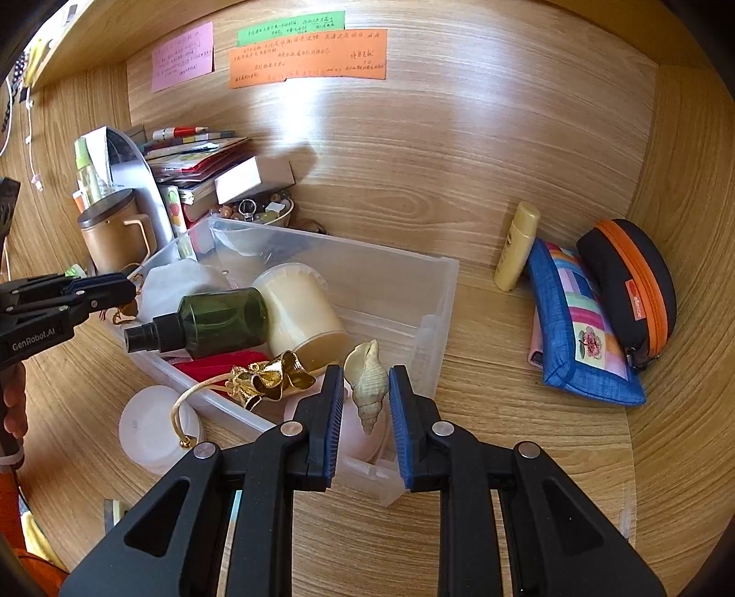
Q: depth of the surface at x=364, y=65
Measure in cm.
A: 22.6 cm.
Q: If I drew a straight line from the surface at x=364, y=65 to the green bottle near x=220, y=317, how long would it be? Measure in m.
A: Estimated: 0.288 m.
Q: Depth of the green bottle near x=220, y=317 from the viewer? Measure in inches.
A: Depth: 6.1 in.
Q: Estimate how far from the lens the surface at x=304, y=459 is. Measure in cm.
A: The surface at x=304, y=459 sits about 6.8 cm away.
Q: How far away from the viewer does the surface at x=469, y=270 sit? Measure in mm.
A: About 335 mm.
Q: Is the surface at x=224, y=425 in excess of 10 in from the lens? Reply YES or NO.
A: NO.
